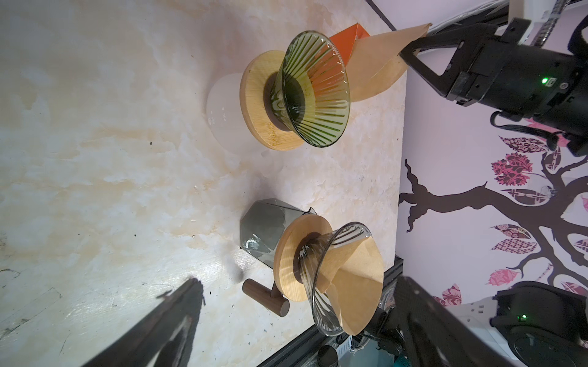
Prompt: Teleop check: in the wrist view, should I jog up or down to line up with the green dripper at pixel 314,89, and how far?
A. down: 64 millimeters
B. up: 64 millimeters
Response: B

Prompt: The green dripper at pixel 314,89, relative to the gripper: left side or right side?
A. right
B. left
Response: A

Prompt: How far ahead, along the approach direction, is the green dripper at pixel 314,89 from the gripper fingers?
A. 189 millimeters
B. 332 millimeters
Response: A

